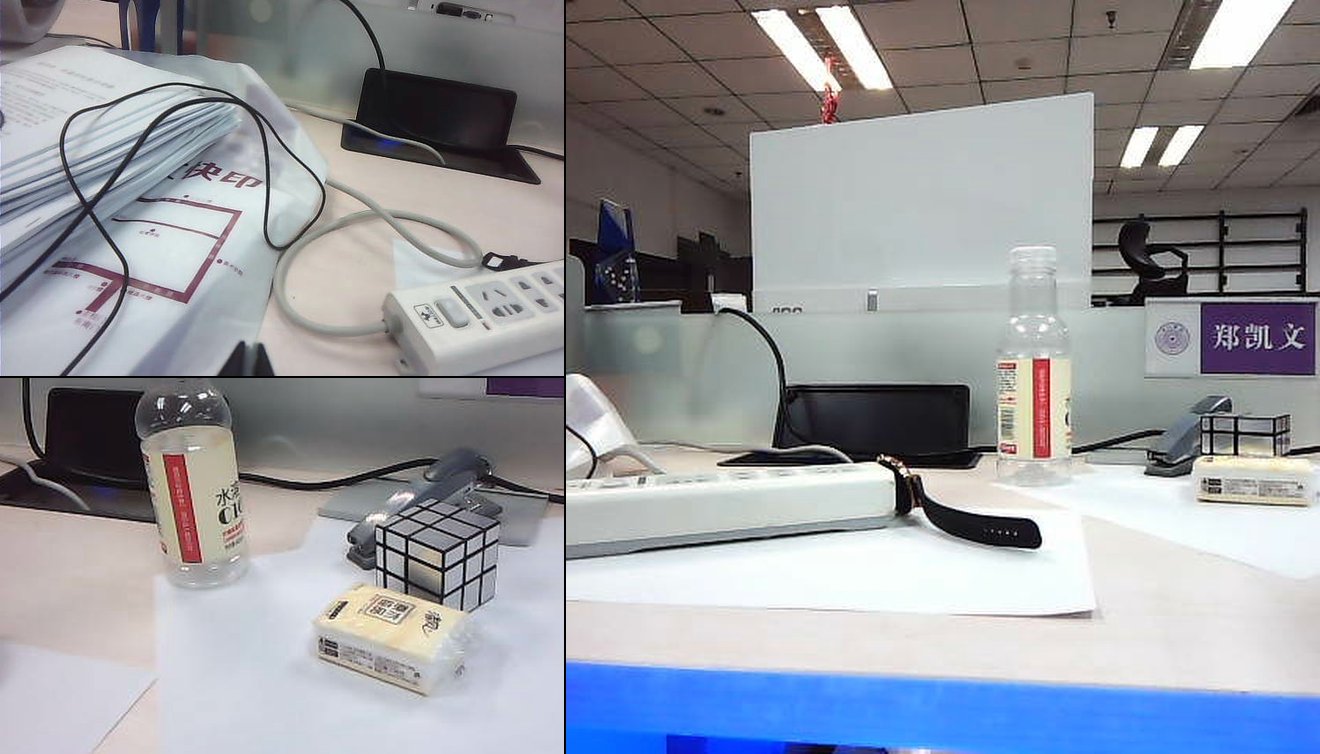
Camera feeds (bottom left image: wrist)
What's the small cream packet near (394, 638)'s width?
54 mm
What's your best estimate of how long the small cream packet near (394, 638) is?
87 mm
